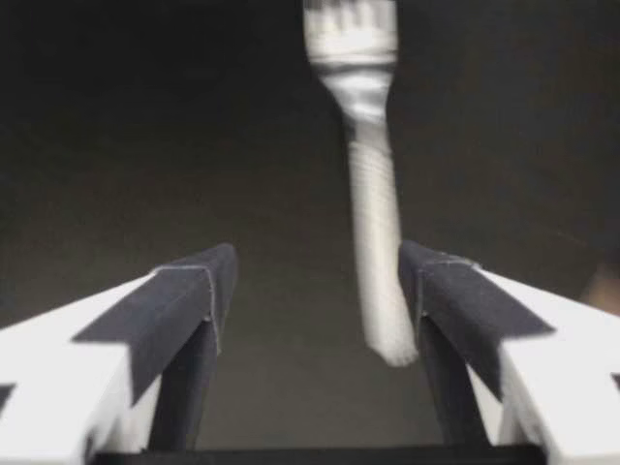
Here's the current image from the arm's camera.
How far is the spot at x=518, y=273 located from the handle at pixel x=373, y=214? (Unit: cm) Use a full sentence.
The spot at x=518, y=273 and the handle at pixel x=373, y=214 are 8.1 cm apart.
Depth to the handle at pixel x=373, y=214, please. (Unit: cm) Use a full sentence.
The picture puts the handle at pixel x=373, y=214 at a depth of 26.2 cm.
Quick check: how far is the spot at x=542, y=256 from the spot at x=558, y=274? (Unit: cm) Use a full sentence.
Between the spot at x=542, y=256 and the spot at x=558, y=274, the distance is 1.5 cm.
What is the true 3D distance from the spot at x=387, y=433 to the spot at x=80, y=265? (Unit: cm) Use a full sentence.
Measured in 3D, the distance from the spot at x=387, y=433 to the spot at x=80, y=265 is 18.2 cm.
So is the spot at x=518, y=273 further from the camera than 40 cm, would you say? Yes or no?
No
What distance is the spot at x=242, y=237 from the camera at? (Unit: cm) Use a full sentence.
The estimated depth of the spot at x=242, y=237 from the camera is 27.1 cm.
